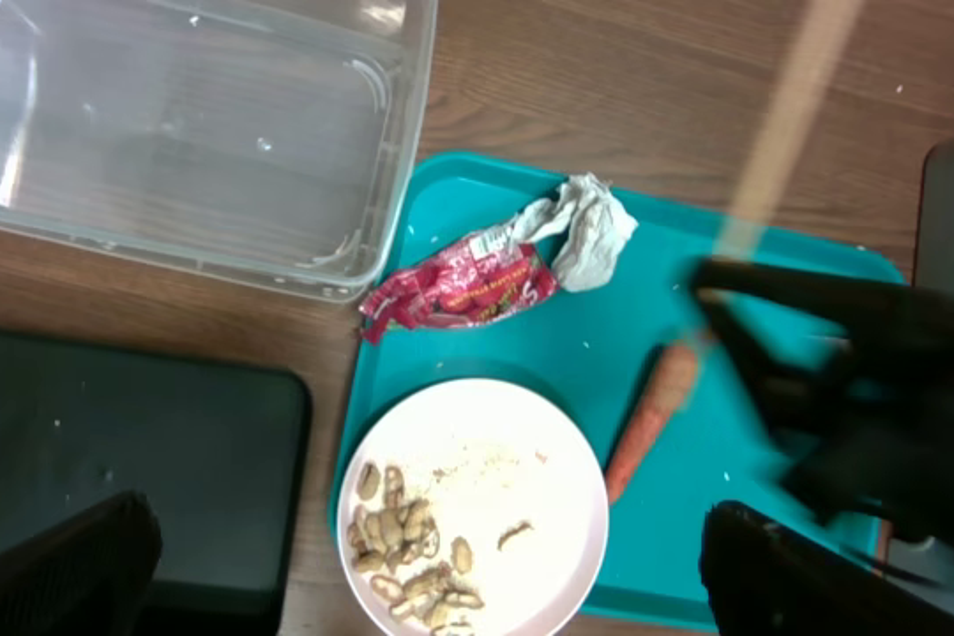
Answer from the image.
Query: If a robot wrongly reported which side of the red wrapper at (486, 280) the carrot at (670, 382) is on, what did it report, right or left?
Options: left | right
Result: left
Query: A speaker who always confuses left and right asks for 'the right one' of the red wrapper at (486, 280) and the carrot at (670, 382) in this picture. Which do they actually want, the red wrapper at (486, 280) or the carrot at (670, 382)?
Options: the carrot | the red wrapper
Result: the red wrapper
